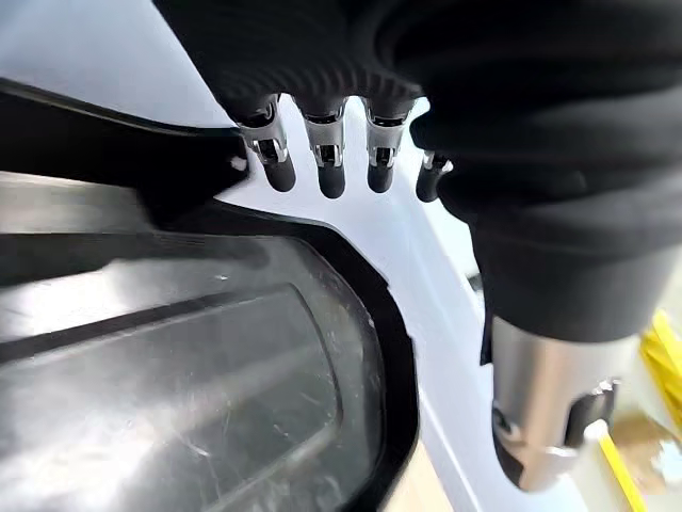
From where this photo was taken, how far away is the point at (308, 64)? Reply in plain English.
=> Estimated at 7.5 cm.
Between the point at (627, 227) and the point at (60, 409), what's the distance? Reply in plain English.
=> Best guess: 18.1 cm.
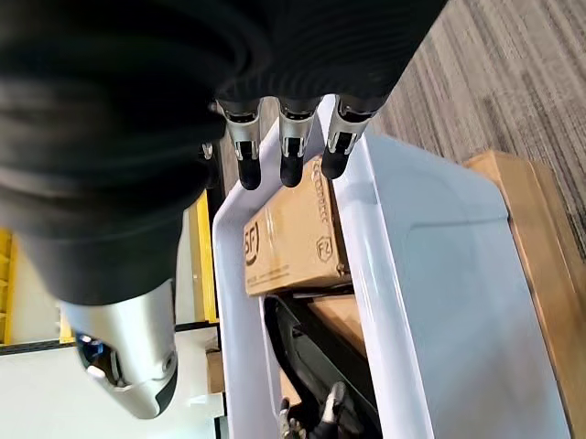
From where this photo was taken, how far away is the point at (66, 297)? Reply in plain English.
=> Estimated at 6.9 cm.
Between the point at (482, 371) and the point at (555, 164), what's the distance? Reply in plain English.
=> Best guess: 38.7 cm.
